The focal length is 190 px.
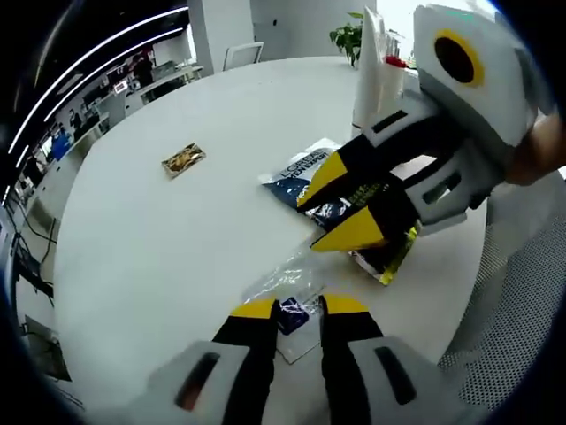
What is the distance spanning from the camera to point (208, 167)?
0.729ft

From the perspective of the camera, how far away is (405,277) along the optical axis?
126mm

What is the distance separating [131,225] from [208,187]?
11.7 centimetres

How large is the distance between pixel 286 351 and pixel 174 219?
0.546 feet

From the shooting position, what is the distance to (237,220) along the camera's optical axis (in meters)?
0.170

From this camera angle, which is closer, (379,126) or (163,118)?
(379,126)

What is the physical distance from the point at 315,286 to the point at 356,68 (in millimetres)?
1000

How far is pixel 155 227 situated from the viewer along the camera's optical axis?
0.556 ft

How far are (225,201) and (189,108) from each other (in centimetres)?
39.5

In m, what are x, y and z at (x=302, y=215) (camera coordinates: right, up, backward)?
(0.015, -0.003, -0.169)

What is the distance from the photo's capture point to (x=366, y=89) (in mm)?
160

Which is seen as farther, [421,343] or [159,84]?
[159,84]

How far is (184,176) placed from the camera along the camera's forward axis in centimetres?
21.6

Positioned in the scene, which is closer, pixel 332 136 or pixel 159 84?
pixel 332 136

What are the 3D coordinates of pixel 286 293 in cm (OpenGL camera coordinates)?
(0.0, -6.0, -12.8)

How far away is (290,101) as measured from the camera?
0.346 meters

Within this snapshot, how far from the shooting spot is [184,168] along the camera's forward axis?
0.227 m
